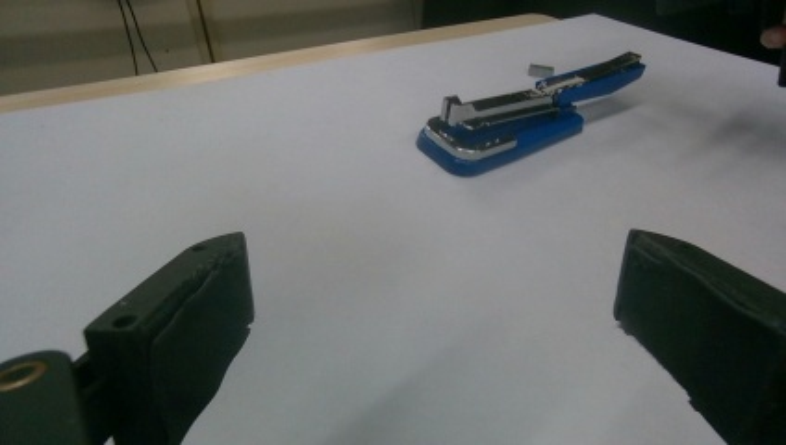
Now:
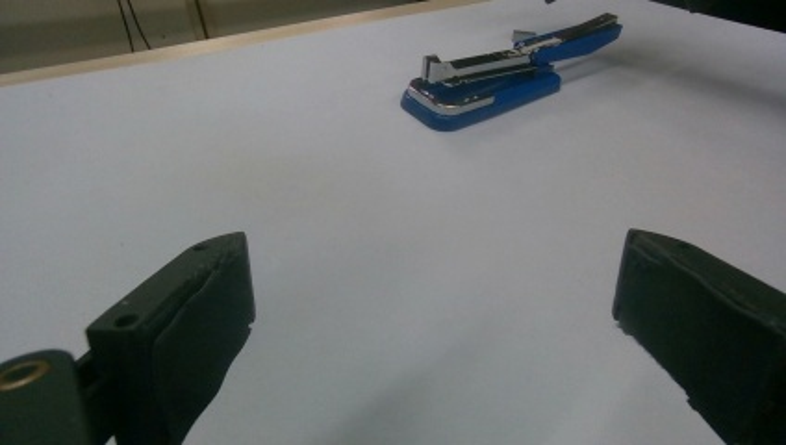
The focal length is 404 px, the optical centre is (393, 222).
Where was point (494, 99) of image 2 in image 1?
[515, 143]
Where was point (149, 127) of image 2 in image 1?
[147, 164]
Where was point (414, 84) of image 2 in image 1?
[431, 123]
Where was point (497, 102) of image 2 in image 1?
[519, 146]
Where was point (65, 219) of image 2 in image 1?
[49, 274]
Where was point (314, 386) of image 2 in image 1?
out of view
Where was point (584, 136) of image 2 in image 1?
[612, 185]
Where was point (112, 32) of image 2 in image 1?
[115, 46]
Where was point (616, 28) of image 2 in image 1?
[639, 67]
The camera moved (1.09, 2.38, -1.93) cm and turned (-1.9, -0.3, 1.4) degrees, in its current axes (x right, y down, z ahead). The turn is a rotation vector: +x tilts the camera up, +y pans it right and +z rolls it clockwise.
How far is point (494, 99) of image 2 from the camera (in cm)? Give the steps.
Match in image 1: (515, 143)
Lens distortion: small
Without the rotation = (515, 143) rotated by (1.9, 0.3, -1.4) degrees = (516, 126)
Shift in y = 126 - 99 = 27 px
Pixels from centre = 126 - 222 = -96 px
Depth = (focal length × move down - pixels from centre × move ahead) / shift = (404 × 2.38 - (-96) × (-1.93)) / 27 = (961.52 - 185.28) / 27 = 776.24 / 27 = 28.7 cm
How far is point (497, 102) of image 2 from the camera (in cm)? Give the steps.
Match in image 1: (519, 146)
Lens distortion: small
Without the rotation = (519, 146) rotated by (1.9, 0.3, -1.4) degrees = (520, 129)
Shift in y = 129 - 102 = 27 px
Pixels from centre = 129 - 222 = -93 px
Depth = (focal length × move down - pixels from centre × move ahead) / shift = (404 × 2.38 - (-93) × (-1.93)) / 27 = (961.52 - 179.49) / 27 = 782.03 / 27 = 29.0 cm
